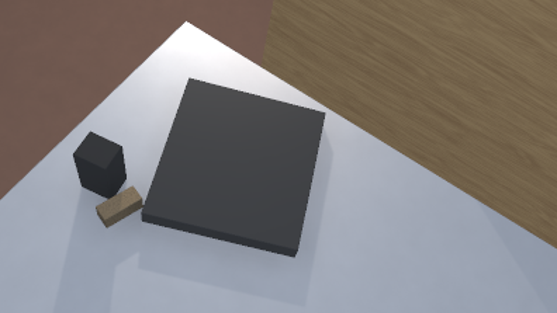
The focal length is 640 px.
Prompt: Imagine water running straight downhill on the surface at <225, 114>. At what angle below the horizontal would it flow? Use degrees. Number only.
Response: 0

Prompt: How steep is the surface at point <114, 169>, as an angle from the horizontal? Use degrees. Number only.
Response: 89

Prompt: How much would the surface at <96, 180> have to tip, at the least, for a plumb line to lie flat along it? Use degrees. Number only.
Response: 0

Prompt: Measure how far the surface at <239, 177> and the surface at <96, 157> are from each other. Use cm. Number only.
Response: 19.2

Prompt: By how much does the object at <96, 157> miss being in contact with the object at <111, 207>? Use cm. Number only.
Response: 0.8

